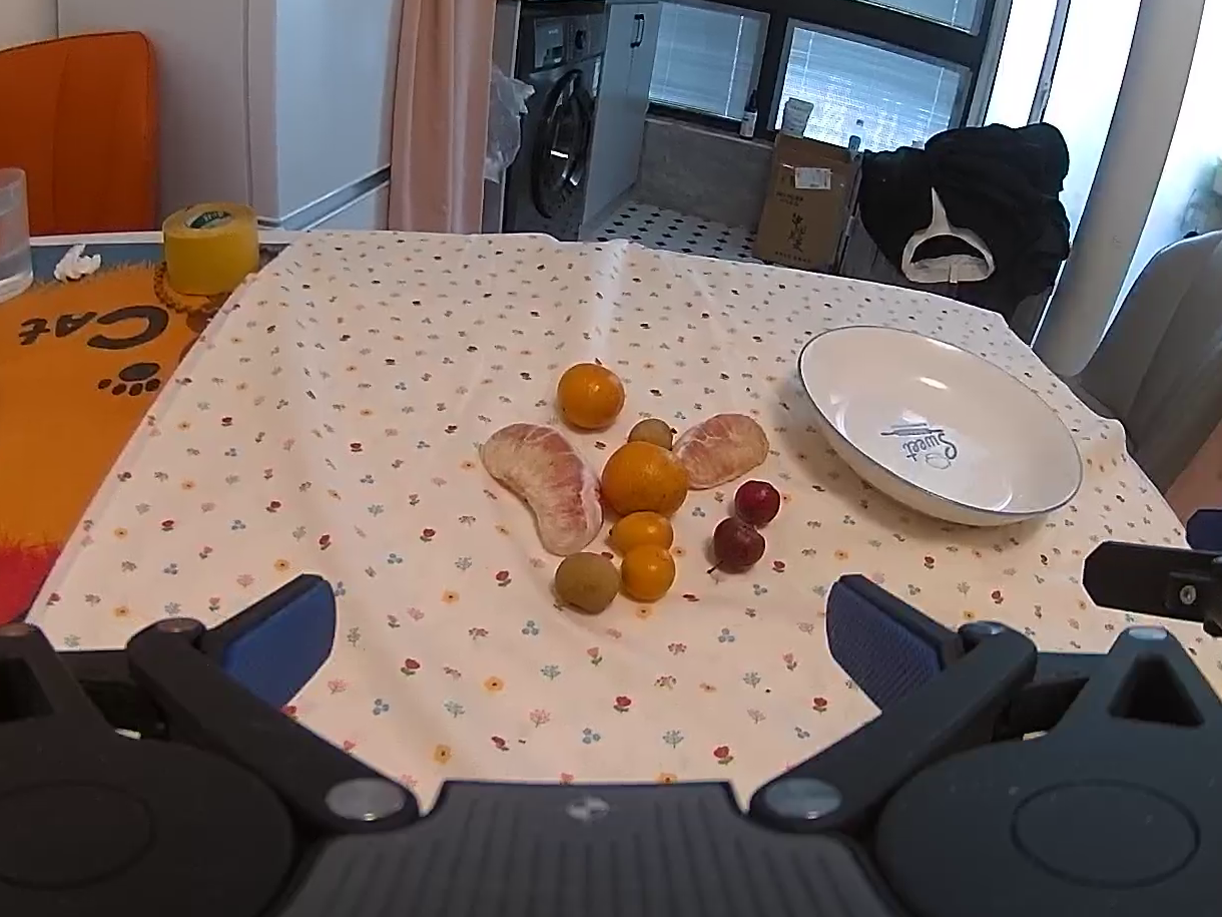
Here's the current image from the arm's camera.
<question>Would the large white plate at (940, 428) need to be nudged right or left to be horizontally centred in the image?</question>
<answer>left</answer>
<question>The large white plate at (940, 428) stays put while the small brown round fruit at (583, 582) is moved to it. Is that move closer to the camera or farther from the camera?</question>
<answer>farther</answer>
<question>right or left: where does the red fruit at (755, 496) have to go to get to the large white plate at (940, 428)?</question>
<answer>right</answer>
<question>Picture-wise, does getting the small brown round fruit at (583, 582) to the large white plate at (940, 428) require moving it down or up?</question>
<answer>up</answer>
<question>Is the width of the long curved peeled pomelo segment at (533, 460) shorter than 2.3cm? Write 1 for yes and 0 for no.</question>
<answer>0</answer>
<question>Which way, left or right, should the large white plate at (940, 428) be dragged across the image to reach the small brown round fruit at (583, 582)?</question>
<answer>left</answer>
